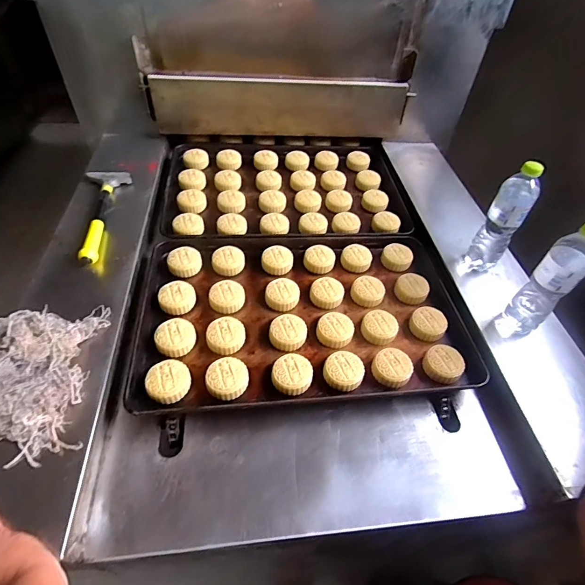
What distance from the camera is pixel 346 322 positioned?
683mm

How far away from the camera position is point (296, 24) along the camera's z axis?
0.913 meters

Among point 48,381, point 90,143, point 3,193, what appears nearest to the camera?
point 48,381

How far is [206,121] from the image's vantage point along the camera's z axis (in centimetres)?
103.2

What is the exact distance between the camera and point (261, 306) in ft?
2.419

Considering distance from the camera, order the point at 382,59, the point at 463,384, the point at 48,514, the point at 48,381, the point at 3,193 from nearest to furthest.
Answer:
the point at 48,514 < the point at 48,381 < the point at 463,384 < the point at 382,59 < the point at 3,193

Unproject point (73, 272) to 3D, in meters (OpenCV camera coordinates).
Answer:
(-0.414, -0.037, 0.711)

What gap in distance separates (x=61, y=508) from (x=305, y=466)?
0.320 meters

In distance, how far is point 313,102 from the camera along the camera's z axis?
3.392 feet

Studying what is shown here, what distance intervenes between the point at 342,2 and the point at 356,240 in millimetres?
566

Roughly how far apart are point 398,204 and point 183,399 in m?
0.710

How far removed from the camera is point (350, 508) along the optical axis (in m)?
0.518

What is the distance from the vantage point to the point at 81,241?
75.4cm

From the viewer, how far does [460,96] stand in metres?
1.055

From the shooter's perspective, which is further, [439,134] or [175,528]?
[439,134]

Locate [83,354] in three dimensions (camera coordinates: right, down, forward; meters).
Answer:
(-0.351, 0.105, 0.628)

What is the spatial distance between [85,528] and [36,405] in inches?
6.85

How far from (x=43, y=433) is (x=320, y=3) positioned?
1.034 m

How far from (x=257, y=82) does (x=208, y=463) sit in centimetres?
92.6

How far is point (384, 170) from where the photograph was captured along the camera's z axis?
1.054 meters

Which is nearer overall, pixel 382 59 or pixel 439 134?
pixel 382 59

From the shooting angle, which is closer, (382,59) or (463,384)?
(463,384)

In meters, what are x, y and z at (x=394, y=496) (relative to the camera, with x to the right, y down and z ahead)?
(0.150, 0.299, 0.533)
